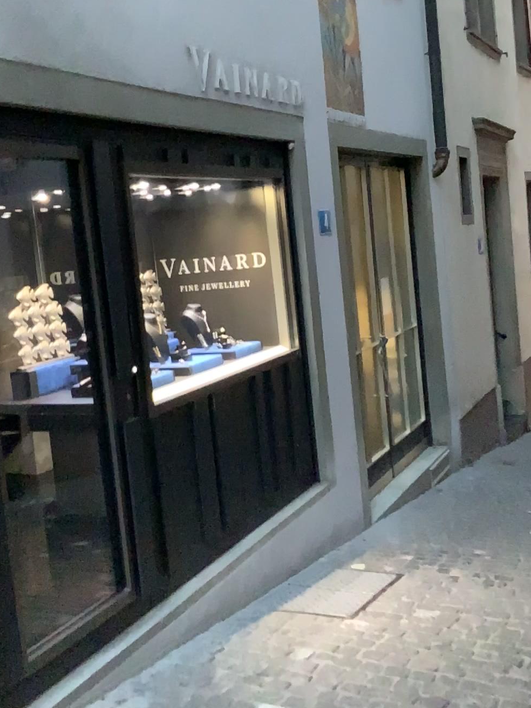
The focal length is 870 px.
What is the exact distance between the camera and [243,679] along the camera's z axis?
3.39 metres

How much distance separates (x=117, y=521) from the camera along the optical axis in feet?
11.7

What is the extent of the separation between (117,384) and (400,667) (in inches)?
63.1

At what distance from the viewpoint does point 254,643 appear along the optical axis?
12.3 ft

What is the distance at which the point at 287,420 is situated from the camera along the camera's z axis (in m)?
5.01

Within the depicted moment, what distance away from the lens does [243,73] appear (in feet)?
14.8

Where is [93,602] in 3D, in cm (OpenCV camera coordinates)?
(-68, 98, 344)

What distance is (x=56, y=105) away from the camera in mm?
3212

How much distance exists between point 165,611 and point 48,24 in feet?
8.02

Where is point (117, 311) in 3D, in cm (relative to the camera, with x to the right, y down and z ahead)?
(-63, -18, 366)

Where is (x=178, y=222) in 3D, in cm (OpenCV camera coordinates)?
(-41, -62, 404)

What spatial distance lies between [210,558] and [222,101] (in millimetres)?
2264

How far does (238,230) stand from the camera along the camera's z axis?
179 inches

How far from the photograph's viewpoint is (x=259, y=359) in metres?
4.56

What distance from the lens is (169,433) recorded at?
13.1 feet
